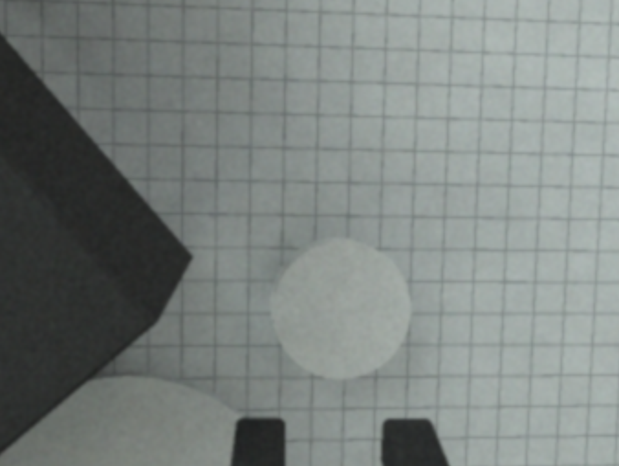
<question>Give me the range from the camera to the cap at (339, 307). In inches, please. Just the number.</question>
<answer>6.3</answer>
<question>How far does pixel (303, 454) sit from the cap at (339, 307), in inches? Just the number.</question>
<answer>1.9</answer>
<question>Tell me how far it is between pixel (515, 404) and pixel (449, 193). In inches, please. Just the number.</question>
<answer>2.6</answer>
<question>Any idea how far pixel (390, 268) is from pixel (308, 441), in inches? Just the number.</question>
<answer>2.2</answer>
